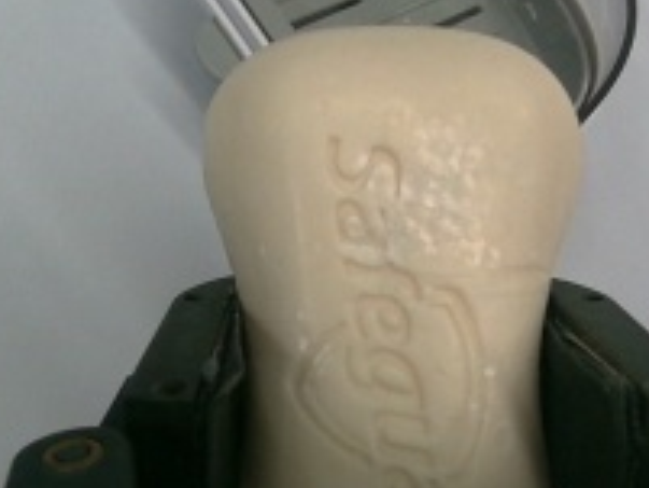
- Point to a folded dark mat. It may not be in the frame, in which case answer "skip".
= skip
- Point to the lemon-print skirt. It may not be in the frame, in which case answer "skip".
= skip
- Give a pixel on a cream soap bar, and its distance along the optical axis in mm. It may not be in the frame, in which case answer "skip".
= (395, 376), 79 millimetres
